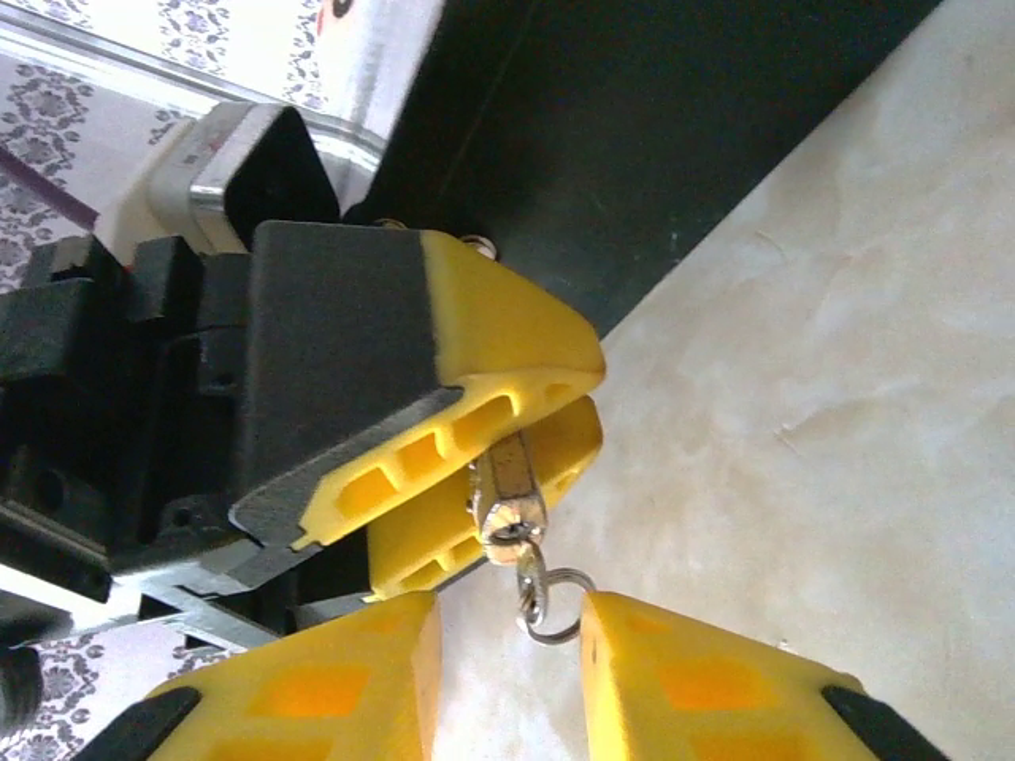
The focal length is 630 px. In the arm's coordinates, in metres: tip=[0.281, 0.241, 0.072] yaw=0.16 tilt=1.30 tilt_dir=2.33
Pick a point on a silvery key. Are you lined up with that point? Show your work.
Silvery key: pixel (522, 555)
Where the gripper would land if lowered vertically: (807, 635)
Offset right in the picture ≈ -0.021 m
Offset up in the picture ≈ 0.015 m
Picture right, in the arm's axes = (cos(yaw), sin(yaw)) = (cos(0.16), sin(0.16)) = (0.987, 0.159)
Picture up, in the arm's axes = (-sin(yaw), cos(yaw)) = (-0.159, 0.987)
Move = offset right * picture right + offset up * picture up = -0.021 * (0.987, 0.159) + 0.015 * (-0.159, 0.987) = (-0.023, 0.011) m
Goal = tip + move = (0.281, 0.241) + (-0.023, 0.011) = (0.258, 0.252) m
Length of the move = sqrt((-0.023)^2 + 0.011^2) = 0.025 m
Lined up (within 0.02 m)? 0.025 >= 0.02, so no
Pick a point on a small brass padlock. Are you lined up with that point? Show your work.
Small brass padlock: pixel (508, 478)
Where the gripper would land if lowered vertically: (807, 635)
Offset right in the picture ≈ -0.007 m
Offset up in the picture ≈ 0.025 m
Picture right, in the arm's axes = (cos(yaw), sin(yaw)) = (cos(0.16), sin(0.16)) = (0.987, 0.159)
Picture up, in the arm's axes = (-sin(yaw), cos(yaw)) = (-0.159, 0.987)
Move = offset right * picture right + offset up * picture up = -0.007 * (0.987, 0.159) + 0.025 * (-0.159, 0.987) = (-0.011, 0.024) m
Goal = tip + move = (0.281, 0.241) + (-0.011, 0.024) = (0.270, 0.265) m
Length of the move = sqrt((-0.011)^2 + 0.024^2) = 0.026 m
Lined up (within 0.02 m)? 0.026 >= 0.02, so no
